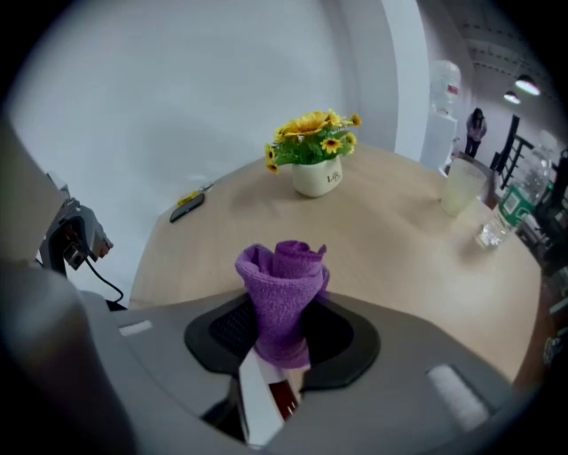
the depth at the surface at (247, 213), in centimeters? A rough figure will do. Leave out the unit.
34

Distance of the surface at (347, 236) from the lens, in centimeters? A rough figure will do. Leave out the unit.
22

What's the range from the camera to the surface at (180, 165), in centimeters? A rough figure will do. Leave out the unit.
48

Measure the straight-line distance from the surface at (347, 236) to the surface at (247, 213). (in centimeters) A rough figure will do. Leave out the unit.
24

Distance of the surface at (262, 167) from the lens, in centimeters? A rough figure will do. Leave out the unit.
52

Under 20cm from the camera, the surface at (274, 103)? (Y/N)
N.

